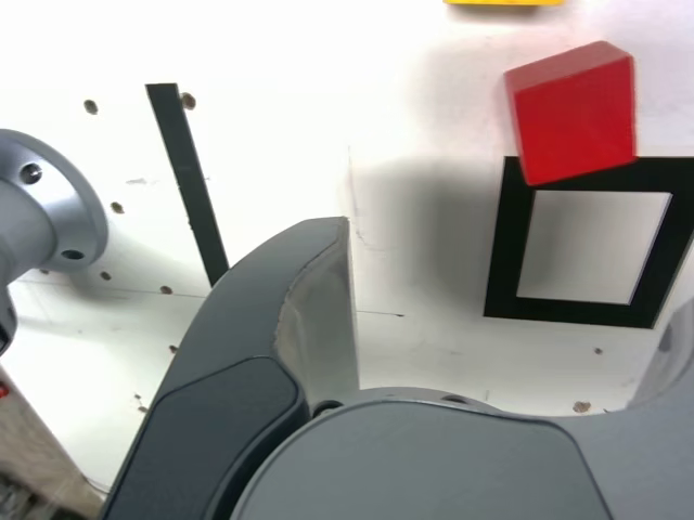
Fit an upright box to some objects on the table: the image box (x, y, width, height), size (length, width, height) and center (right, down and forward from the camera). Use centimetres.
1. red cube: [505, 41, 132, 144], [4.2, 4.0, 4.1], [9.0, -6.3, 17.7] cm

